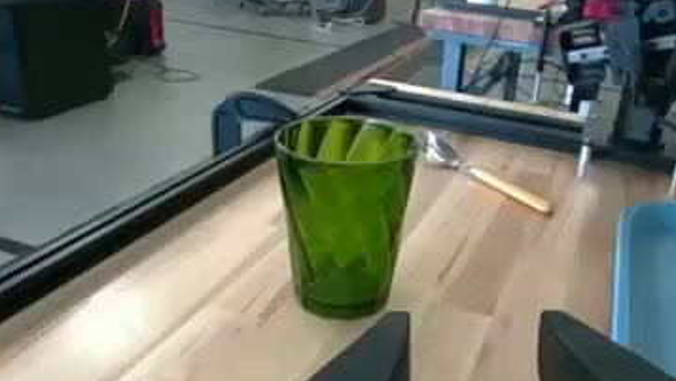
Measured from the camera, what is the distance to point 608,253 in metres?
0.491

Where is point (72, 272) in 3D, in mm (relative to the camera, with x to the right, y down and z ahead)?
(-180, 57, 448)

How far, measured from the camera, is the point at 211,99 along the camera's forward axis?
3846 millimetres

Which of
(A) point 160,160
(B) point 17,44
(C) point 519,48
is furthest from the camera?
(B) point 17,44

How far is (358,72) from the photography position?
4.556 metres

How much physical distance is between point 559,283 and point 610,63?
0.727 ft

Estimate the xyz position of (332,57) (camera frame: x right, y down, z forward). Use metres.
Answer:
(-0.025, -1.031, 4.947)

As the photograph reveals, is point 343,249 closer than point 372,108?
Yes

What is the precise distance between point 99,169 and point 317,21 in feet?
12.068

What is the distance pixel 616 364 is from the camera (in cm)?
7.7

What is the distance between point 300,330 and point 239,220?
0.535 ft

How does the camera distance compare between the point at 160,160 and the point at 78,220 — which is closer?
the point at 78,220

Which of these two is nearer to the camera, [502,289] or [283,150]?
[283,150]

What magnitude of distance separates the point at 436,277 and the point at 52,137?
3.092 meters

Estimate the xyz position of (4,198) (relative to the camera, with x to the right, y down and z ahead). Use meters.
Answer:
(-1.266, 0.037, 2.554)

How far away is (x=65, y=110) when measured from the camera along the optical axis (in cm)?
353.3

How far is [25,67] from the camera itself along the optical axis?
328.7cm

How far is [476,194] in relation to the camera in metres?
0.596

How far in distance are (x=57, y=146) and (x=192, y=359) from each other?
2.984 meters

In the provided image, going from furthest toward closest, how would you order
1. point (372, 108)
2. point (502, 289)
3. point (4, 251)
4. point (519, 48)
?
point (4, 251), point (519, 48), point (372, 108), point (502, 289)

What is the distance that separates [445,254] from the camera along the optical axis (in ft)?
1.585

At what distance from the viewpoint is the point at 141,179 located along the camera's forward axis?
109.59 inches
